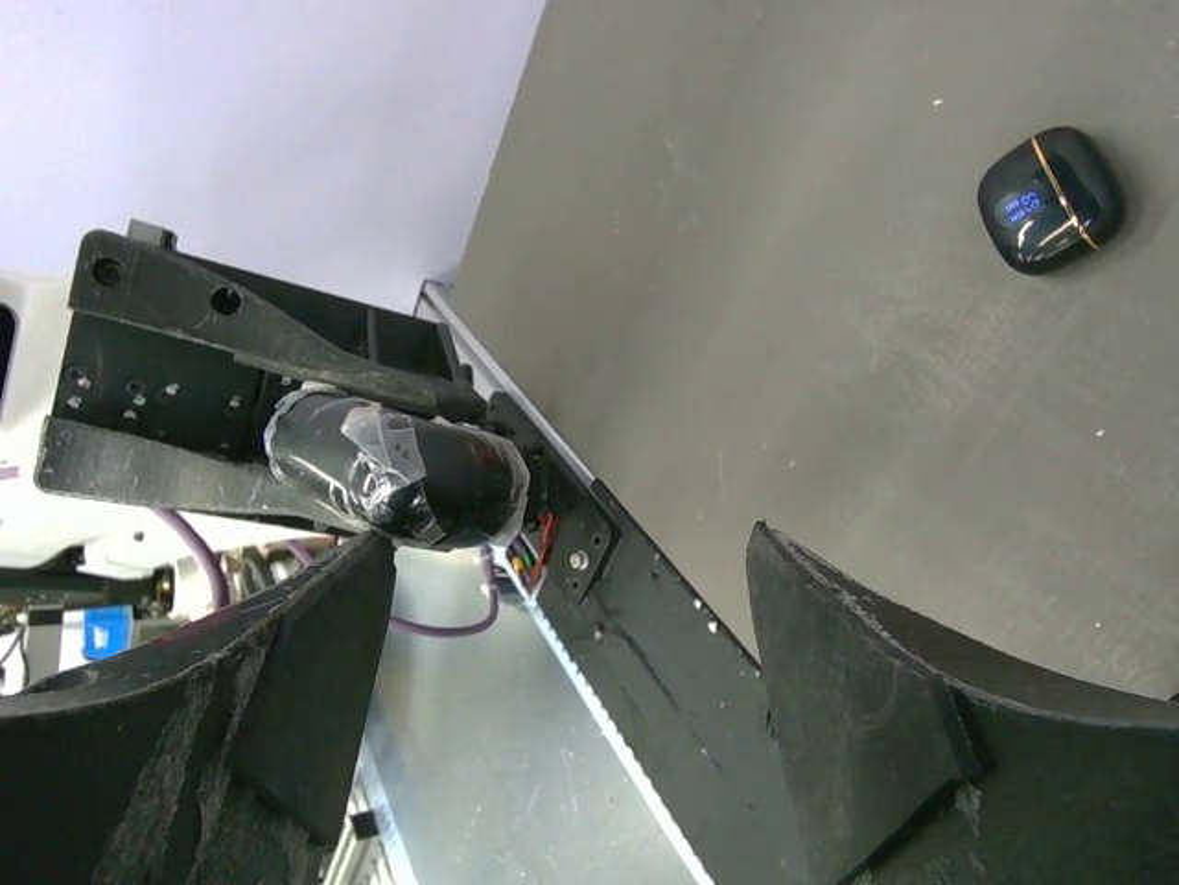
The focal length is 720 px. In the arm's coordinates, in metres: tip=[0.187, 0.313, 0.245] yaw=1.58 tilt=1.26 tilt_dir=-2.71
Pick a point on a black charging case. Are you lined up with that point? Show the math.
Black charging case: pixel (1050, 198)
Spot straight below the gripper: (571, 546)
Gap right in the image ≈ 0.033 m
Gap up in the image ≈ 0.135 m
Image right, in the arm's axes = (cos(yaw), sin(yaw)) = (cos(1.58), sin(1.58)) = (-0.009, 1.000)
Image up, in the arm's axes = (-sin(yaw), cos(yaw)) = (-1.000, -0.009)
Move = gap right × image right + gap up × image up = 0.033 × (-0.009, 1.000) + 0.135 × (-1.000, -0.009) = (-0.135, 0.032) m
New position = tip + move = (0.187, 0.313) + (-0.135, 0.032) = (0.052, 0.345) m
Length of the move = √((-0.135)² + 0.032²) = 0.139 m
Lined up (within 0.02 m)? 0.139 ≥ 0.02, so no
